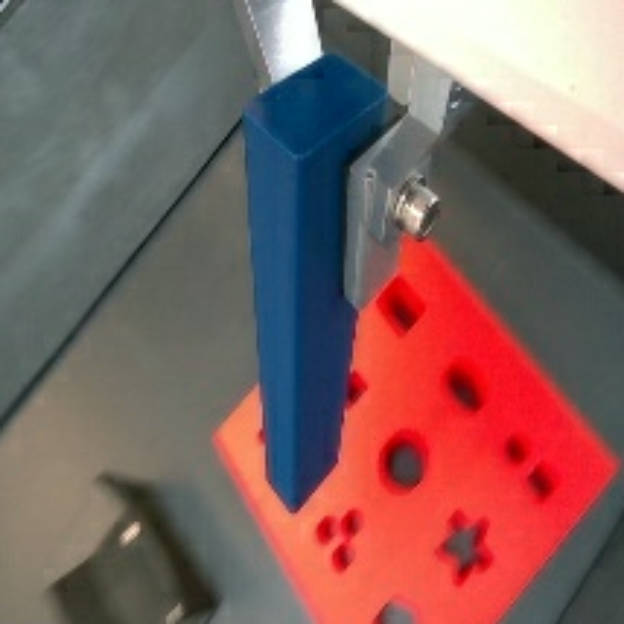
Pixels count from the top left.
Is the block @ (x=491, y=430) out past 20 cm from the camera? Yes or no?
Yes.

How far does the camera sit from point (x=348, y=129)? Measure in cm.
11.5 cm.

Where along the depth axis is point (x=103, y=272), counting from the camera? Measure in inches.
20.5 in.

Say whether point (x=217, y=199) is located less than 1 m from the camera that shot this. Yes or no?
Yes.

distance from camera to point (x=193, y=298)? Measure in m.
0.503 m.

